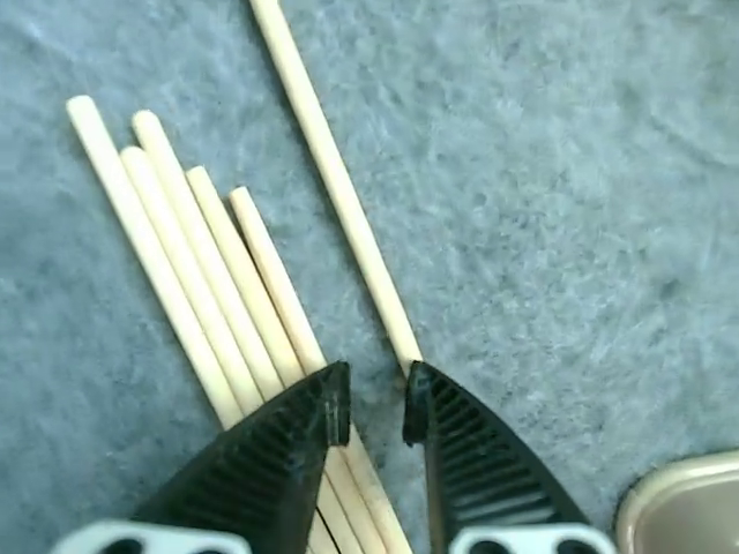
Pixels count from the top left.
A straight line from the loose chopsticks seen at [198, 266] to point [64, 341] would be 0.038 meters long.
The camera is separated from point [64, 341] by 0.125 meters.
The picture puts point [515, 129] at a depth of 0.121 meters.
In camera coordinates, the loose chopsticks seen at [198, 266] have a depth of 0.121 meters.
